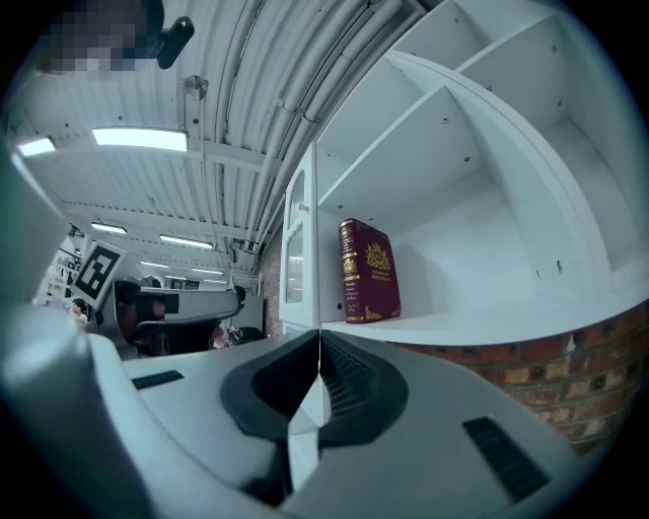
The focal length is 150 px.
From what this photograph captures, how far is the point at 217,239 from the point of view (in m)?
2.961

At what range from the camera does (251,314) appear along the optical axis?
2.172 metres

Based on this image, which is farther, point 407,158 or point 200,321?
point 407,158

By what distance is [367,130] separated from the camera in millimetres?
444

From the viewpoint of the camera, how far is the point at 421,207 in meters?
0.381

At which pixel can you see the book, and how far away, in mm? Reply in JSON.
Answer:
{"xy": [368, 271], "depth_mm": 310}

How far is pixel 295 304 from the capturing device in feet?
1.401

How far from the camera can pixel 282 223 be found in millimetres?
2140

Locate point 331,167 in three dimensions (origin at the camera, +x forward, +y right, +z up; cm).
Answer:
(51.2, 2.5, 33.2)

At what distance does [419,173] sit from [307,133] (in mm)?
1062

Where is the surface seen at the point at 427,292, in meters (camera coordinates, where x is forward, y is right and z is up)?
(0.348, 0.266, -0.087)

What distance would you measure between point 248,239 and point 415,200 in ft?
9.185

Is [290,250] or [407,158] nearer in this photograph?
[407,158]

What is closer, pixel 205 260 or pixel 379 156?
pixel 379 156

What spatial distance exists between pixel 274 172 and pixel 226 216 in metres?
1.609

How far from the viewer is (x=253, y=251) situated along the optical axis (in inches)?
119.18

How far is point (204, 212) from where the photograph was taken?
2.295 metres

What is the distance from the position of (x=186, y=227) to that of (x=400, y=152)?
12.283ft
